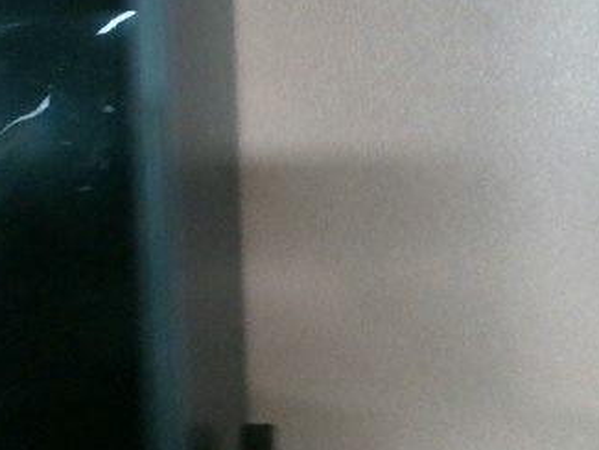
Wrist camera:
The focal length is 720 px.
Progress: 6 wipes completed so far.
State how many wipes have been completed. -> So far, 6 wipes have been completed.
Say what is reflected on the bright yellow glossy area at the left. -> That glossy area is dark, nearly black, not yellow.
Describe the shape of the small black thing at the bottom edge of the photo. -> It looks roughly rectangular, with a straight top edge.
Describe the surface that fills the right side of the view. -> A plain, beige-grey surface with soft shadows
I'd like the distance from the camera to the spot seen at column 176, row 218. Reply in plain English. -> The spot seen at column 176, row 218 is at a depth of 9.6 centimetres.
